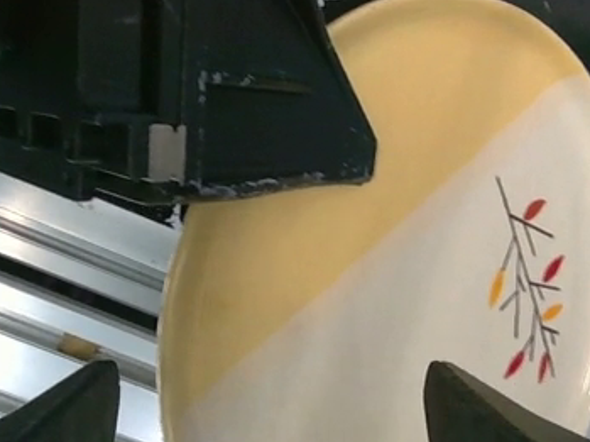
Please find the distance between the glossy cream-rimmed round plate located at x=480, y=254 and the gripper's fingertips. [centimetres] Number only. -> 11.5
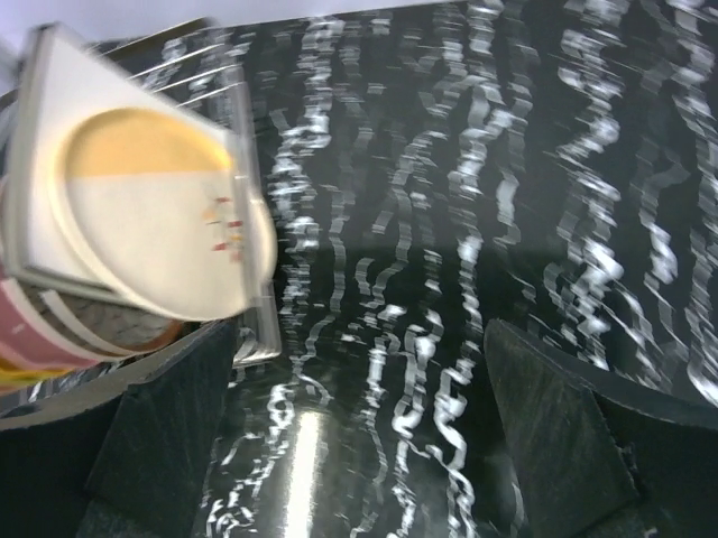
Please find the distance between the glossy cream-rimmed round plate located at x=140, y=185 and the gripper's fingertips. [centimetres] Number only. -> 31.4
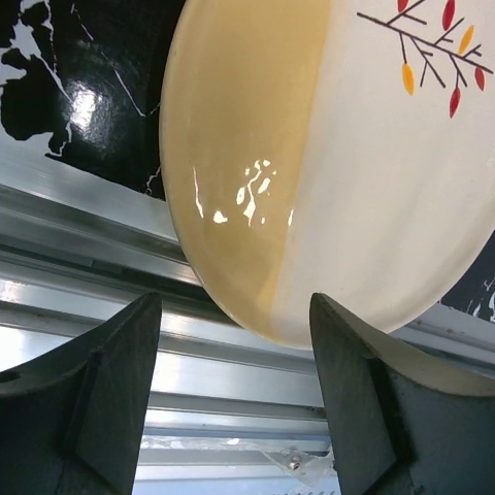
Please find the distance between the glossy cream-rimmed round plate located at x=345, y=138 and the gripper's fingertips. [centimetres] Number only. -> 8.7
